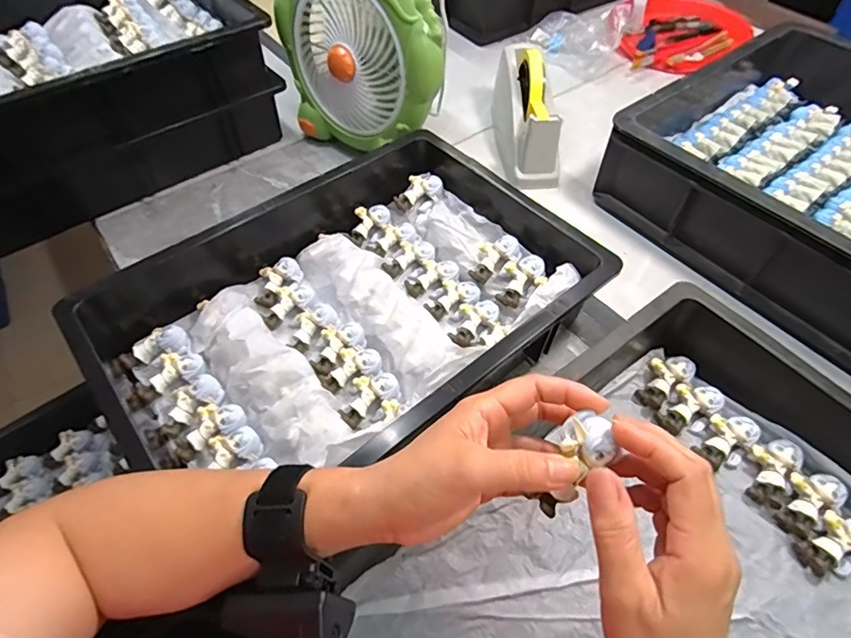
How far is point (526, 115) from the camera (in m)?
0.667
